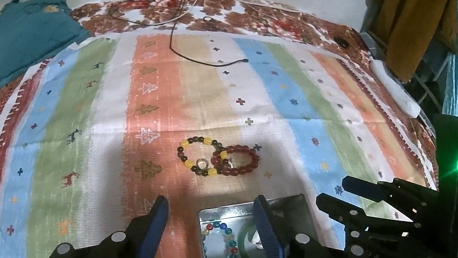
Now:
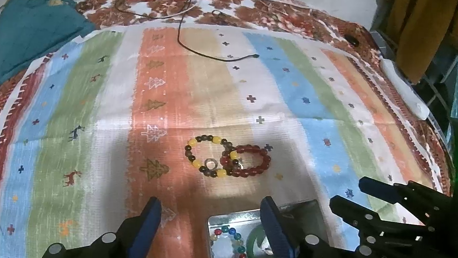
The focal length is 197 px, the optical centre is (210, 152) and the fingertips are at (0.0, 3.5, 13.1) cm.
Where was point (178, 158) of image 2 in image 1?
[171, 159]
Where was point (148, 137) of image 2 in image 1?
[142, 139]
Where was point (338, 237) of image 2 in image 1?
[327, 232]
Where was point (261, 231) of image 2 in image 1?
[251, 227]
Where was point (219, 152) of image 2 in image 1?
[210, 152]
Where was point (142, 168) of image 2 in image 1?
[136, 168]
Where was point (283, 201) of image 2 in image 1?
[272, 196]
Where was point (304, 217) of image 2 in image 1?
[292, 212]
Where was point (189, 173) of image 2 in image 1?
[181, 172]
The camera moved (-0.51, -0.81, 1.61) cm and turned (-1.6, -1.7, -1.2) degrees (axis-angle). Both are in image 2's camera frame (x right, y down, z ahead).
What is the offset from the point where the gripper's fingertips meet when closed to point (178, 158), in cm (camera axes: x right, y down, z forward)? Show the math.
Same point in image 1: (171, 159)
Lens distortion: small
With the camera's turn undone = (171, 159) rotated by (1.6, 1.7, 1.2) degrees = (177, 153)
Shift in y = 153 − 158 = -5 px, too small to triangulate
Estimated depth ≈ 29.0 cm
Right of the camera ≈ -4.6 cm
Down from the camera ≈ 1.0 cm
Offset = (right, down, depth) − fingertips = (-4.6, 1.0, 29.0) − (0.0, 3.5, 13.1) = (-4.6, -2.5, 15.9) cm
Would the fingertips close on that exact spot? no
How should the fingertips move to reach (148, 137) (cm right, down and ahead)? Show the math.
Same point in image 1: (142, 139)
Lens distortion: small
With the camera's turn undone = (142, 139) rotated by (1.6, 1.7, 1.2) degrees = (149, 132)
Shift in y = 132 − 137 = -5 px, too small to triangulate
Estimated depth ≈ 30.1 cm
Right of the camera ≈ -9.8 cm
Down from the camera ≈ -2.4 cm
Offset = (right, down, depth) − fingertips = (-9.8, -2.4, 30.1) − (0.0, 3.5, 13.1) = (-9.8, -5.9, 17.0) cm
Would the fingertips close on that exact spot? no
